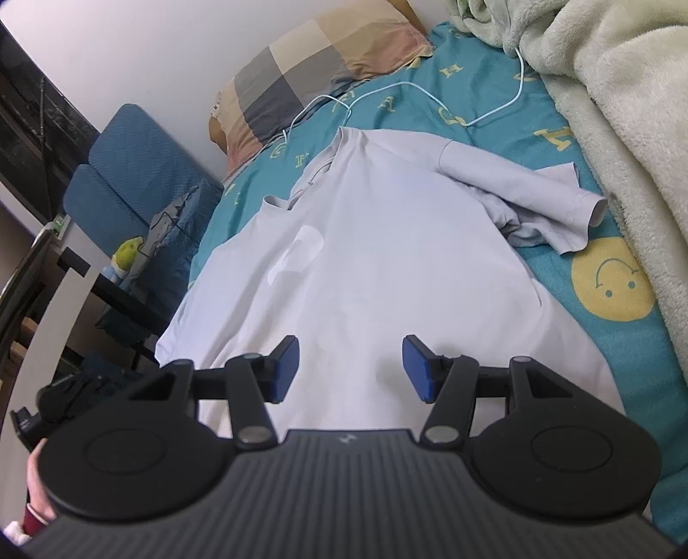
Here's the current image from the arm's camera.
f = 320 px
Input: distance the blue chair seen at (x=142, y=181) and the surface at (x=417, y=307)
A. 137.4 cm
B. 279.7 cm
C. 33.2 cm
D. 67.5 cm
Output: A. 137.4 cm
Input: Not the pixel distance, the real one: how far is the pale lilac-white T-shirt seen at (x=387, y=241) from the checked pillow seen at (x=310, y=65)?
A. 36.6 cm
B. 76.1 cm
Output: B. 76.1 cm
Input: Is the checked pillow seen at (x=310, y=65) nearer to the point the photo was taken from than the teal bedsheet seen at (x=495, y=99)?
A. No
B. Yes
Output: A. No
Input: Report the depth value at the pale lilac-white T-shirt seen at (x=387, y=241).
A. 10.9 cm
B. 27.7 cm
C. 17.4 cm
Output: B. 27.7 cm
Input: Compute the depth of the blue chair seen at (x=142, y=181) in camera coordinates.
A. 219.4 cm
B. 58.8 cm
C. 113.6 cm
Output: C. 113.6 cm
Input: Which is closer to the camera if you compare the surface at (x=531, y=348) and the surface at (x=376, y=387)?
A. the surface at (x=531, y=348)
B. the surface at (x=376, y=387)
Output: A. the surface at (x=531, y=348)
